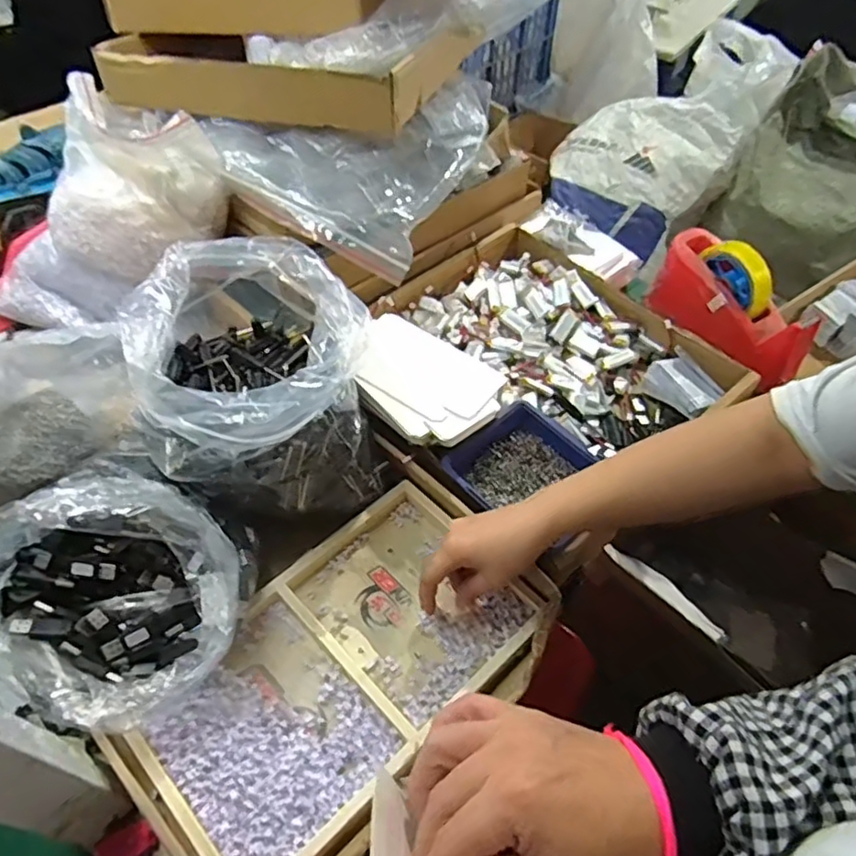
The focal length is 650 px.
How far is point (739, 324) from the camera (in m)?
0.716
